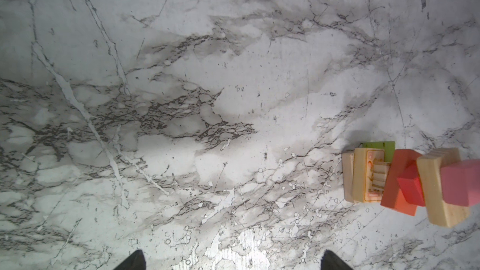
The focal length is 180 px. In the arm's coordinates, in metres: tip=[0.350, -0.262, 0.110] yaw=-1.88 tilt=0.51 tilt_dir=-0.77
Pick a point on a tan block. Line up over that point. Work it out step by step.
Tan block: at (440, 159)
Spot straight below the gripper: (207, 207)
Error right in the image ≈ 0.186 m
Error up in the image ≈ 0.050 m
Image right, in the arm's axes = (cos(yaw), sin(yaw)) = (cos(-1.88), sin(-1.88)) = (-0.304, -0.953)
Image up, in the arm's axes = (-sin(yaw), cos(yaw)) = (0.953, -0.304)
Move = error right × image right + error up × image up = 0.186 × (-0.304, -0.953) + 0.050 × (0.953, -0.304) = (-0.009, -0.192) m
New position = tip + move = (0.350, -0.262) + (-0.009, -0.192) = (0.341, -0.454) m
Distance to move = √((-0.009)² + (-0.192)²) = 0.192 m
Lined up already (within 0.02 m)? 0.192 ≥ 0.02, so no
